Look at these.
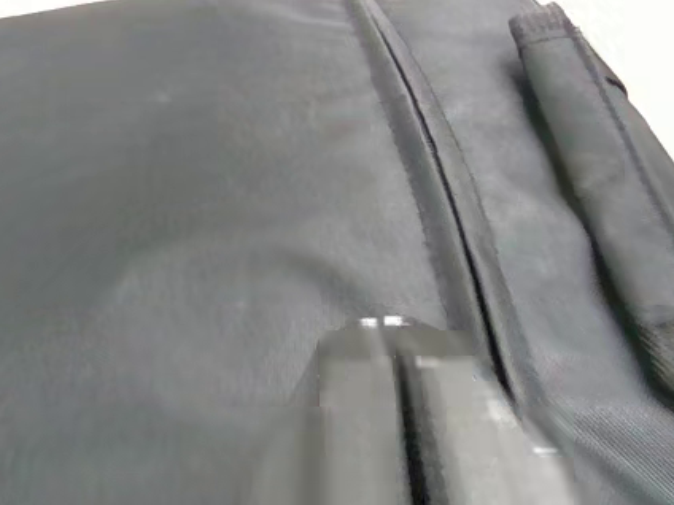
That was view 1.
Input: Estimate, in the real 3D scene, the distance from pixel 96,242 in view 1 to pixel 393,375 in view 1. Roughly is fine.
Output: It comes to 10 cm.
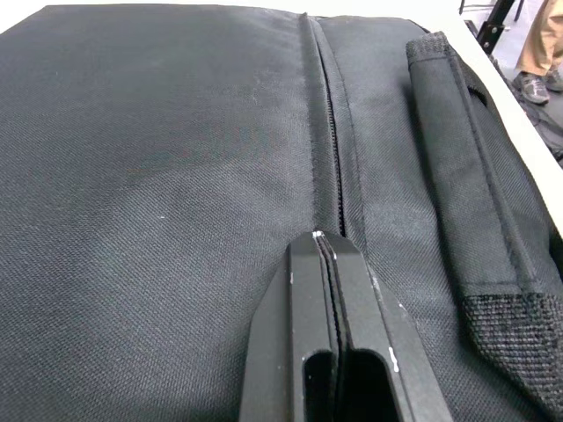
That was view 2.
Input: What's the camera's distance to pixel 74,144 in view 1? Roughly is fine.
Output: The camera is 17 cm from pixel 74,144 in view 1.
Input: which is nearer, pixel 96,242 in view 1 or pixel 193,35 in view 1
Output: It looks like pixel 96,242 in view 1 is nearer.
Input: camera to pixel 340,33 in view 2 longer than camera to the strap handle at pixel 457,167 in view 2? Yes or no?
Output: Yes
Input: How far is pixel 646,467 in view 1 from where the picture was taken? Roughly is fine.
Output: About 11 cm.
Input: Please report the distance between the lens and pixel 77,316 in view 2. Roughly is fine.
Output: The camera is 8 cm from pixel 77,316 in view 2.
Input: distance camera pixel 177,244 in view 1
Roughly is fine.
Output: Around 15 cm.
